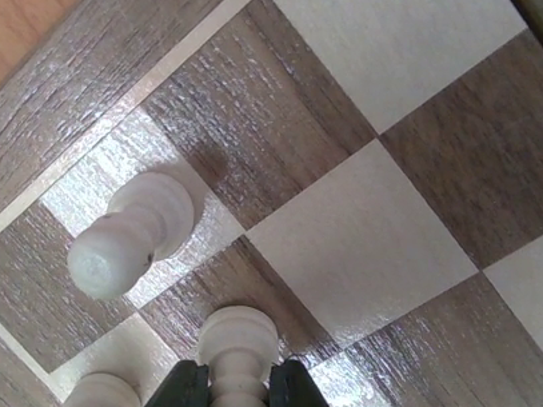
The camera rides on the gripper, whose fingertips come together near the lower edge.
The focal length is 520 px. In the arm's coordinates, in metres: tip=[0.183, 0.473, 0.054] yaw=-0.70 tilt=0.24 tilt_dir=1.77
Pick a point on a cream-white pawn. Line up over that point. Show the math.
Cream-white pawn: at (238, 344)
Where the gripper would land: (242, 389)
Gap right in the image ≈ -0.001 m
Gap up in the image ≈ 0.008 m
Image right, in the arm's axes = (cos(yaw), sin(yaw)) = (cos(-0.70), sin(-0.70)) = (0.765, -0.644)
Image up, in the arm's axes = (-sin(yaw), cos(yaw)) = (0.644, 0.765)
Move = gap right × image right + gap up × image up = -0.001 × (0.765, -0.644) + 0.008 × (0.644, 0.765) = (0.004, 0.007) m
New position = tip + move = (0.183, 0.473) + (0.004, 0.007) = (0.187, 0.480) m
Length of the move = √(0.004² + 0.007²) = 0.008 m
Lined up already (within 0.02 m)? 0.008 < 0.02, so yes
